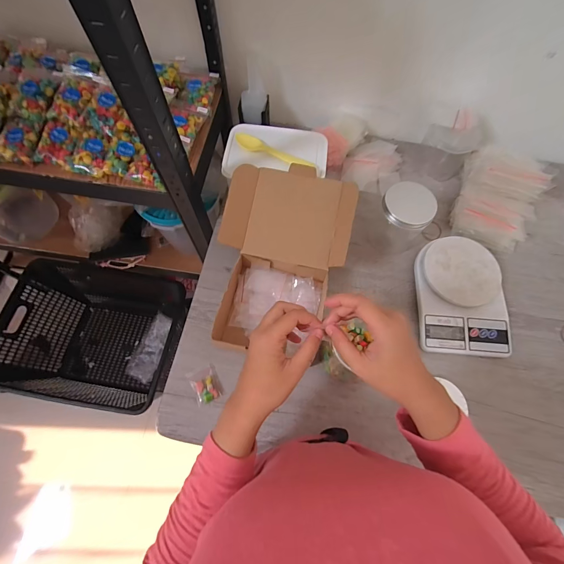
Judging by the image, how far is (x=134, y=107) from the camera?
0.385 metres

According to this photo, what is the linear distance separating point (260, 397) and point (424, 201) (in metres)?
0.435

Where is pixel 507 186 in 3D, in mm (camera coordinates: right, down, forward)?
(424, -180, 574)

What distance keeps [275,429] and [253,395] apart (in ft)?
0.727

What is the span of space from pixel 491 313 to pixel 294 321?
425 mm

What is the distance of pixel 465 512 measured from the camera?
212 mm

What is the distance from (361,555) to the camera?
0.195m

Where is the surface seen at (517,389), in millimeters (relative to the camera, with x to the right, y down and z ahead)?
(402, 184, 521)

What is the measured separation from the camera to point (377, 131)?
71.2cm

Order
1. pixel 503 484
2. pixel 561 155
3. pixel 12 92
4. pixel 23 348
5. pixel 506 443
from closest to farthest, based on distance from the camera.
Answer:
1. pixel 503 484
2. pixel 506 443
3. pixel 12 92
4. pixel 561 155
5. pixel 23 348

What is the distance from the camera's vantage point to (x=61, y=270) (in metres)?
1.178

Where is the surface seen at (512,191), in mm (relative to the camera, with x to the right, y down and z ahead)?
(436, -172, 576)

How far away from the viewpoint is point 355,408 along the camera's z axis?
0.500 meters

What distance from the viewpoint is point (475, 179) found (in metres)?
0.595

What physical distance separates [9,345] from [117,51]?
1.207m

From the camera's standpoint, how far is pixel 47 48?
621mm

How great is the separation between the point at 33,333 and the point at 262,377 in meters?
1.290

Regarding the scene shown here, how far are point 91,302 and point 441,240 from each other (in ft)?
4.658

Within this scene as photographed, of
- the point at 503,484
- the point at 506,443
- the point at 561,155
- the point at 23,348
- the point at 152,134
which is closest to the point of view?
the point at 503,484

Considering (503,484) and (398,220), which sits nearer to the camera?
(503,484)

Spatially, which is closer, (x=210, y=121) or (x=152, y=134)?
(x=152, y=134)

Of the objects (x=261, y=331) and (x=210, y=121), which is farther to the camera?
(x=210, y=121)

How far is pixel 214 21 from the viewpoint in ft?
1.805
